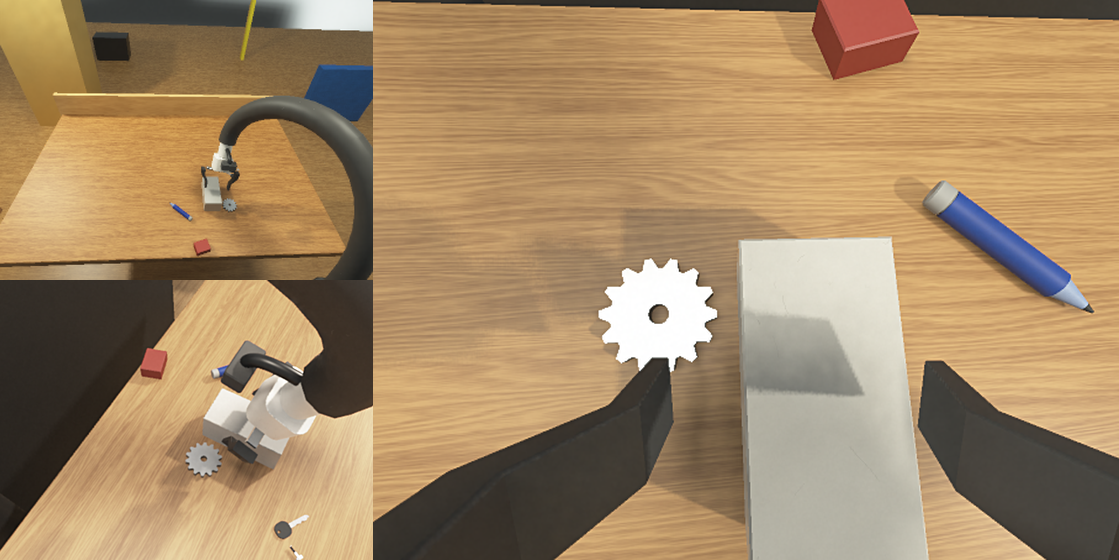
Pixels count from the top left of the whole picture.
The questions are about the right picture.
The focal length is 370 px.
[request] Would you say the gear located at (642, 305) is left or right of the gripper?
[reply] left
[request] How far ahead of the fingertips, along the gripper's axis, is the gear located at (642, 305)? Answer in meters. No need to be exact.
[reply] 0.06 m
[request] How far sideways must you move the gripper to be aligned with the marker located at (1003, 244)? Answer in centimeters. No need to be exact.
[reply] 11 cm right
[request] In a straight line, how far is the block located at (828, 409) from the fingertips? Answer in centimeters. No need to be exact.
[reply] 2 cm
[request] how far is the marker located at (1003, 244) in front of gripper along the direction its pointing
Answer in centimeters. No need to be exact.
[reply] 9 cm
